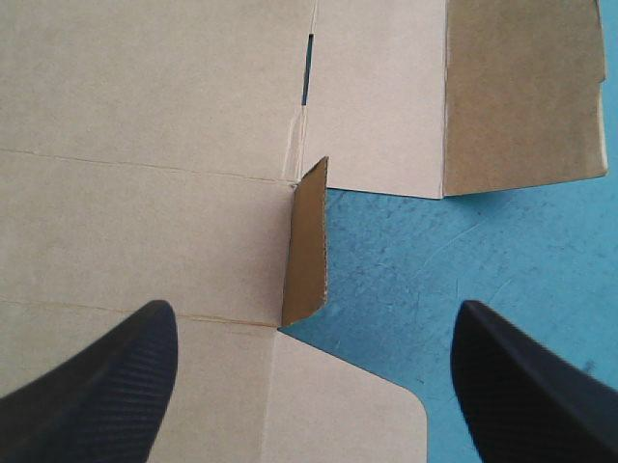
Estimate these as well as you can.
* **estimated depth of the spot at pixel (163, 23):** 14.3 inches
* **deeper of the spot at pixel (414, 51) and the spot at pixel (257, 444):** the spot at pixel (414, 51)
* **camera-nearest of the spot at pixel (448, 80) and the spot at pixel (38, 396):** the spot at pixel (38, 396)
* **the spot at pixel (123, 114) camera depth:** 13.5 inches
